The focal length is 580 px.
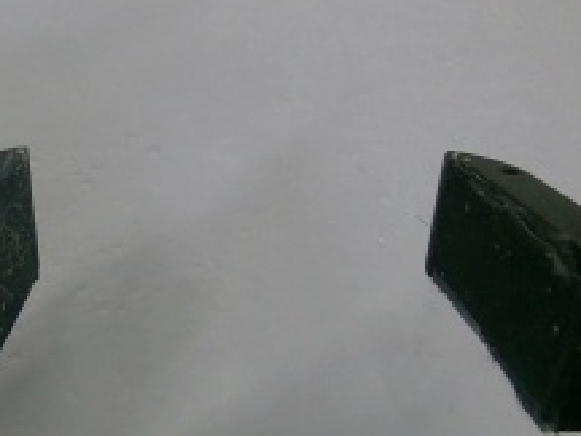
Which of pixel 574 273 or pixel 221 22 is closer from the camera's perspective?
pixel 574 273

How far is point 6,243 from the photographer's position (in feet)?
0.284

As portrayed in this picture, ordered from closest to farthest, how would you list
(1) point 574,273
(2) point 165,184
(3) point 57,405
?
1. (1) point 574,273
2. (3) point 57,405
3. (2) point 165,184

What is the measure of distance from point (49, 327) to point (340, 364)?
6.7 centimetres

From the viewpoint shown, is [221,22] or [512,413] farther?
[221,22]

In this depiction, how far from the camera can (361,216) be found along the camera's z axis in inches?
6.22

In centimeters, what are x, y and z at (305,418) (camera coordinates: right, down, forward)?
(0.3, 4.5, 13.3)

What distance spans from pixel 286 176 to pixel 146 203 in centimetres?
3.8

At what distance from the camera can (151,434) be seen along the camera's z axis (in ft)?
0.400

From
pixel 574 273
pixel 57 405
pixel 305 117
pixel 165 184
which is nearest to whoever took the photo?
pixel 574 273

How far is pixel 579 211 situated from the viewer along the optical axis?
90 millimetres

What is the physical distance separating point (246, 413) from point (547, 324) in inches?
2.74

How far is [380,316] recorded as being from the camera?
0.149 m

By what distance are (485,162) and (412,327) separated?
0.059 meters

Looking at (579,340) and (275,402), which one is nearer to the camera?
(579,340)

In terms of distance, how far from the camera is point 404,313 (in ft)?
0.495

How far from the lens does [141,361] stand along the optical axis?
12.7 cm

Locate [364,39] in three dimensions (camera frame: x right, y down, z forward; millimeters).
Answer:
(22, -55, 183)

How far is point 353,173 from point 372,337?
0.145 feet

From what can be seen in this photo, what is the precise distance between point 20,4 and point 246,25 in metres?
0.065

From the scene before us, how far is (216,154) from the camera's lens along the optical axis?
0.500 ft

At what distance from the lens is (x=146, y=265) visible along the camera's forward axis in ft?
0.445

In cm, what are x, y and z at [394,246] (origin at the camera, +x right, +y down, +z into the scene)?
(2.6, 0.7, 15.7)
